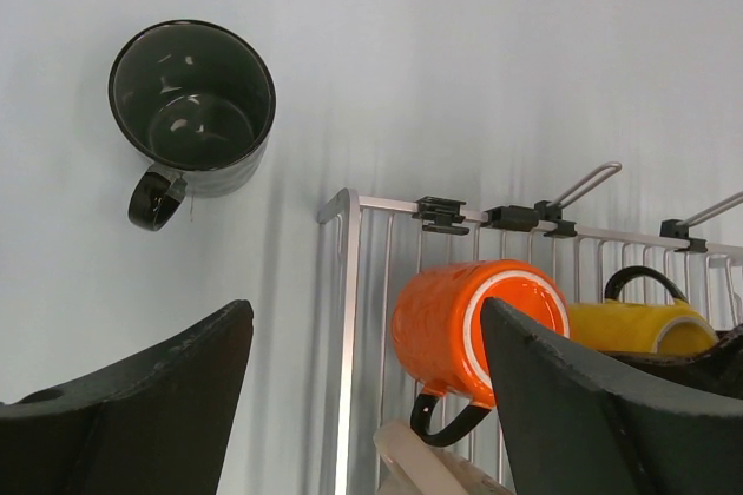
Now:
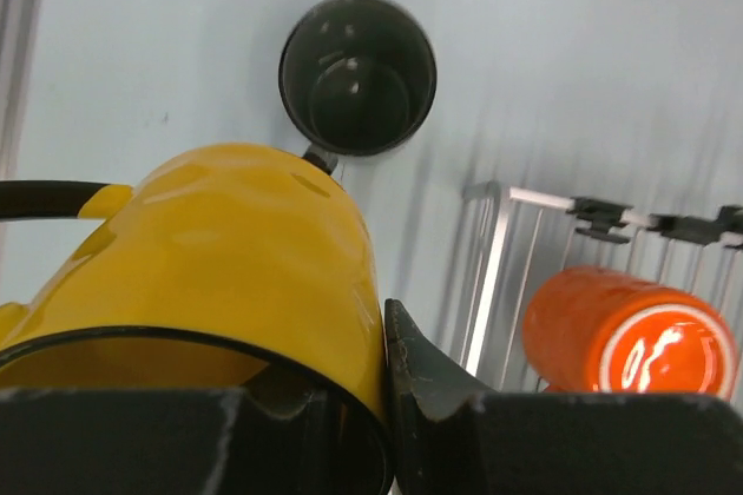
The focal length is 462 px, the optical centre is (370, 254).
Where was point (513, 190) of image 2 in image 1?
[362, 197]
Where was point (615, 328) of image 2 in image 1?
[468, 301]
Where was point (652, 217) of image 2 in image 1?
[484, 213]
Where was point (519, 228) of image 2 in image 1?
[375, 243]
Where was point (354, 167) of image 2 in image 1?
[203, 201]
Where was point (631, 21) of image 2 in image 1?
[439, 62]
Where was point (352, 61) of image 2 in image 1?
[192, 99]
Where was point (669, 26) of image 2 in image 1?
[468, 66]
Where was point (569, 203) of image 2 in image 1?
[413, 206]
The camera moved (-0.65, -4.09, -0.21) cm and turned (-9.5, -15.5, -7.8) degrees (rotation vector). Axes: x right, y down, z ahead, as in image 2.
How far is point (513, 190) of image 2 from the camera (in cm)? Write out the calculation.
Match in image 1: (362, 197)
Lens distortion: small
Without the rotation = (362, 197) rotated by (9.5, 15.5, 7.8) degrees = (506, 121)
Parallax in y = 121 - 190 = -69 px
Pixels from centre = 121 - 254 = -133 px
Depth = (focal length × move down - pixels from centre × move ahead) / parallax = (462 × (-4.09) - (-133) × (-0.21)) / (-69) = (-1889.58 - 27.93) / (-69) = -1917.51 / (-69) = 27.8 cm
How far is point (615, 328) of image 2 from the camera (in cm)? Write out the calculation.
Match in image 1: (468, 301)
Lens distortion: small
Without the rotation = (468, 301) rotated by (9.5, 15.5, 7.8) degrees = (606, 248)
Parallax in y = 248 - 328 = -80 px
Pixels from centre = 248 - 254 = -6 px
Depth = (focal length × move down - pixels from centre × move ahead) / parallax = (462 × (-4.09) - (-6) × (-0.21)) / (-80) = (-1889.58 - 1.26) / (-80) = -1890.84 / (-80) = 23.6 cm
